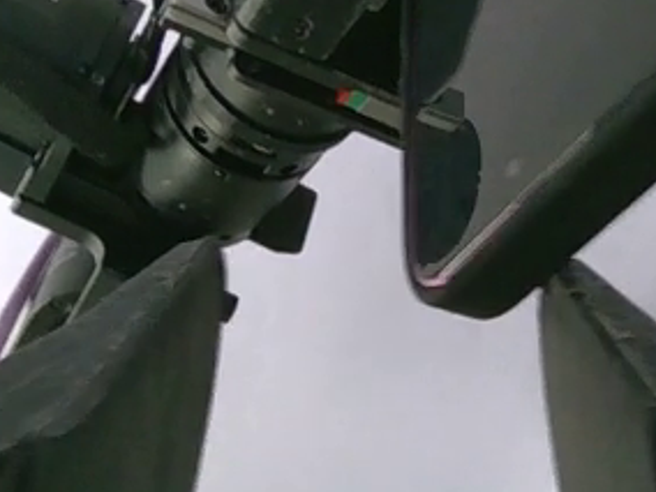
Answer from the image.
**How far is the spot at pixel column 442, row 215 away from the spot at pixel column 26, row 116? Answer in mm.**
189 mm

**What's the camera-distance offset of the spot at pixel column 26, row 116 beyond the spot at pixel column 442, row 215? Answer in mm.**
151 mm

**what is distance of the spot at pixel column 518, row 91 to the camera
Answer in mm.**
141 mm

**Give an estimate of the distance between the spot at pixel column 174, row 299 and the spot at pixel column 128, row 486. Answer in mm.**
25 mm

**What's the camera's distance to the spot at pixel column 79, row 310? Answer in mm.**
331 mm

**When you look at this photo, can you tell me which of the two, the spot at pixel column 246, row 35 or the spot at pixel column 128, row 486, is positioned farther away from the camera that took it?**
the spot at pixel column 246, row 35

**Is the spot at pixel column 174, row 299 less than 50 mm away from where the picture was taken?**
no

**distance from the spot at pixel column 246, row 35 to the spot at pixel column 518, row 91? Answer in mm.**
93 mm

